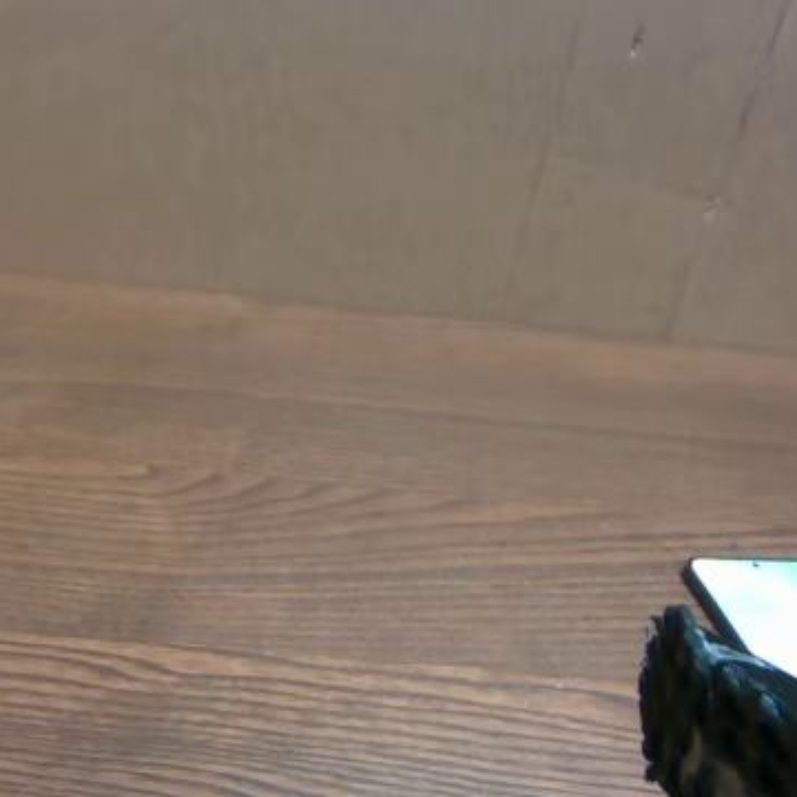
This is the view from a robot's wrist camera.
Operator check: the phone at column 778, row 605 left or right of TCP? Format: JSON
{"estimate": "right"}
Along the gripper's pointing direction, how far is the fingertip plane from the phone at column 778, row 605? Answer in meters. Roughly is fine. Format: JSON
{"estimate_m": 0.19}
